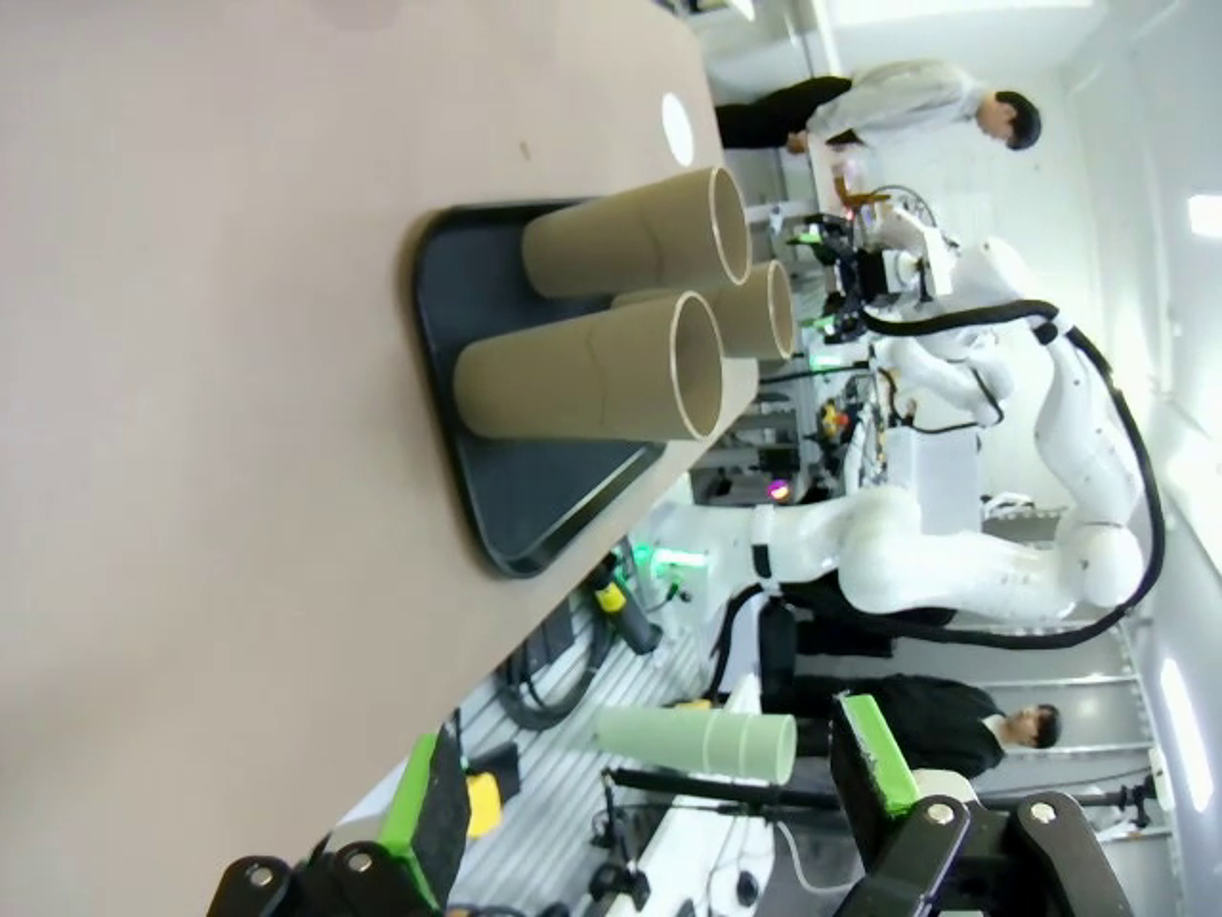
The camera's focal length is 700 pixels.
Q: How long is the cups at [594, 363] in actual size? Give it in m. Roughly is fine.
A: Lengthwise, the cups at [594, 363] comes in at around 0.17 m.
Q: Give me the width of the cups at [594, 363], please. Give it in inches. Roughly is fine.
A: The cups at [594, 363] has a width of 3 in.
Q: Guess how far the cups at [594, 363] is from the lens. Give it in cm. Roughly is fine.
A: The depth of the cups at [594, 363] is 38 cm.
